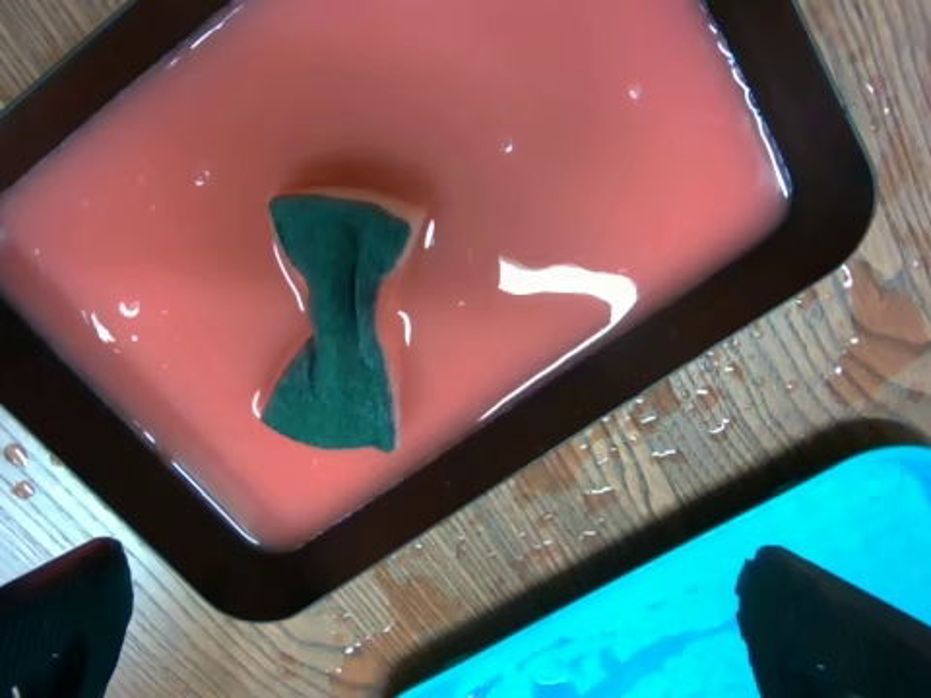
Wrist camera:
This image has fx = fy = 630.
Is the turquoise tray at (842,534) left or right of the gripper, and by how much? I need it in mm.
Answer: 185 mm to the right, more or less.
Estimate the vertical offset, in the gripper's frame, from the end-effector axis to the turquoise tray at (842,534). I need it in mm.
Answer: Shift 127 mm down.
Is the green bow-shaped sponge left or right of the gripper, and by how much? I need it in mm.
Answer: 32 mm to the left, more or less.
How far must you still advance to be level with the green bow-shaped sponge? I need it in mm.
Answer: 126 mm forward.
